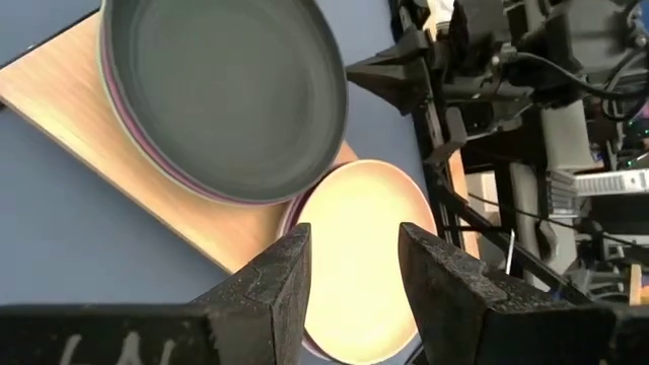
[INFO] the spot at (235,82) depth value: 26.5 centimeters.
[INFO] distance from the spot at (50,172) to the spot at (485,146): 94.2 centimeters.
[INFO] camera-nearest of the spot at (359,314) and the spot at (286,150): The spot at (286,150).
